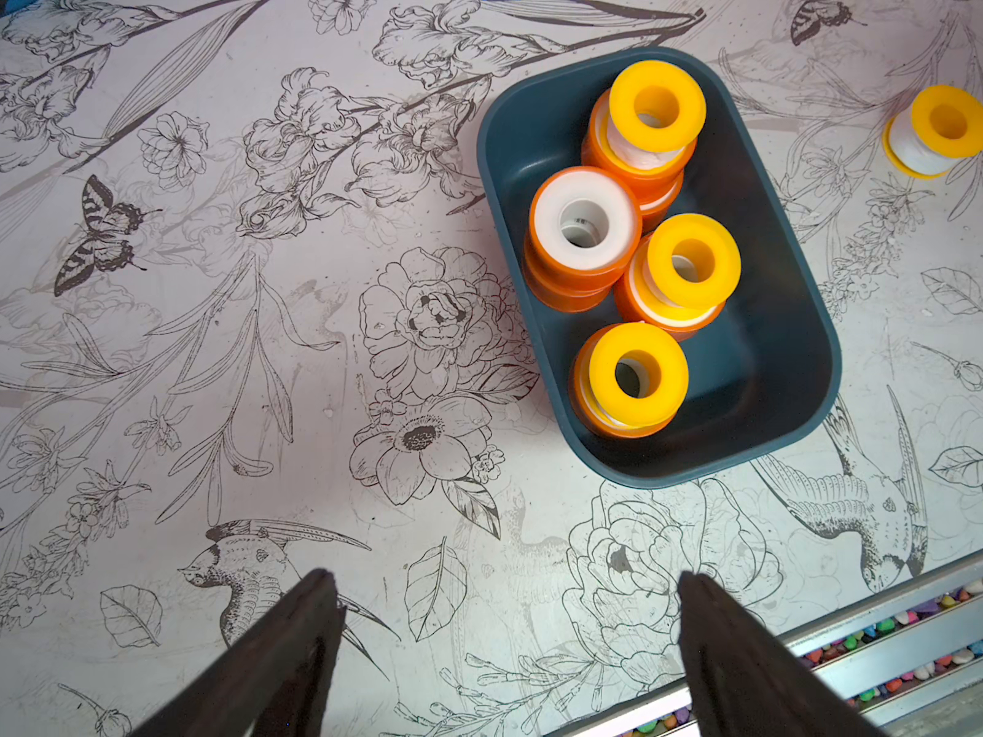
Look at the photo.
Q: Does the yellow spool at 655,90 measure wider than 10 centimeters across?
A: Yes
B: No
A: B
